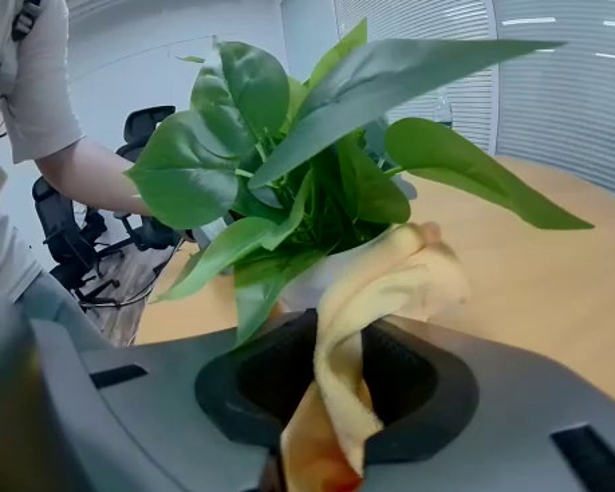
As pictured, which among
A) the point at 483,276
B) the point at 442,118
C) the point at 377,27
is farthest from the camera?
the point at 377,27

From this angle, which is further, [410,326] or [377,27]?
[377,27]

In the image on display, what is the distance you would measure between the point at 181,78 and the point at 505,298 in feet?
9.54

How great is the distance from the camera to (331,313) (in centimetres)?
10.7

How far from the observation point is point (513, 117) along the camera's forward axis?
42.3 cm

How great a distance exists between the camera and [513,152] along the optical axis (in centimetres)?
49.1

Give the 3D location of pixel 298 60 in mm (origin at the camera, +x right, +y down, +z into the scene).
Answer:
(-164, -1878, 1573)

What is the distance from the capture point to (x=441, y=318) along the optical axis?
15.0 cm

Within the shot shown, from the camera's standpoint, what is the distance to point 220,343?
0.07m

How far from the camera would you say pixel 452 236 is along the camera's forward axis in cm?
22.7

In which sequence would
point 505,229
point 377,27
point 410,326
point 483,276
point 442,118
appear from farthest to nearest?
point 377,27 → point 442,118 → point 505,229 → point 483,276 → point 410,326

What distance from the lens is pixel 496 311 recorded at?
0.13m

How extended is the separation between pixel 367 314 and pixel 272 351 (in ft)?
0.16

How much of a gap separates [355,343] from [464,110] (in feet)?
3.35

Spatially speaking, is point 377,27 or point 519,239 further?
point 377,27

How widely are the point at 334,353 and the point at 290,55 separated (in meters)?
2.64

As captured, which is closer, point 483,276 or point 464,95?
point 483,276

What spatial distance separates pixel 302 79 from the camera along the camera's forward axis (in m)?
1.65

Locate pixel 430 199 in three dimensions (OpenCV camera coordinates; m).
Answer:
(0.224, -0.080, 0.320)

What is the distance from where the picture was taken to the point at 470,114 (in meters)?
0.57

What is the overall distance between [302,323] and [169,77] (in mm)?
2869

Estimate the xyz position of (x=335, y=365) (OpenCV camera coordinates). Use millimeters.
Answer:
(13, 63, 102)

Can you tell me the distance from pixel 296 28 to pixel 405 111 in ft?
5.34
